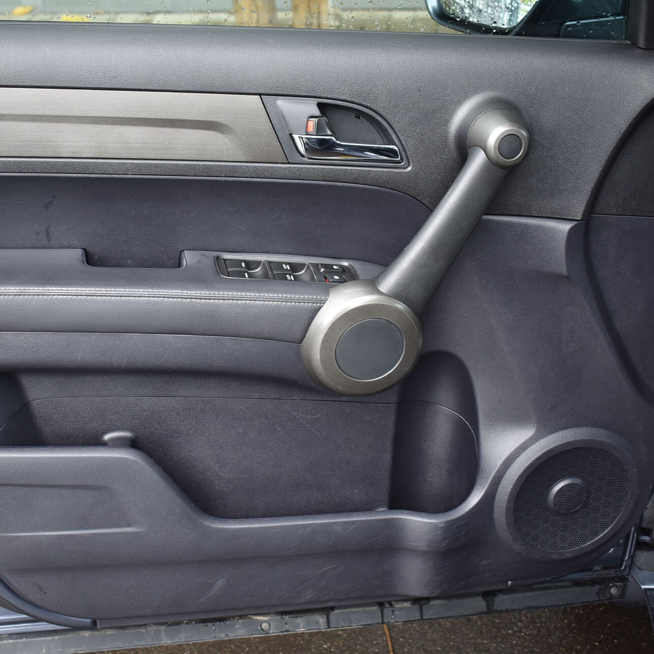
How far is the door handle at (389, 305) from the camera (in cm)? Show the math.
Edges: (498, 108), (334, 392)
Physical size: about 37.0 cm
Apparent size = sqrt((498 - 334)^2 + (392 - 108)^2) = 328 px
Focal length: about 1140 px
Depth = focal length * physical size / apparent size = 1140 * 37.0 / 328 = 128.6 cm
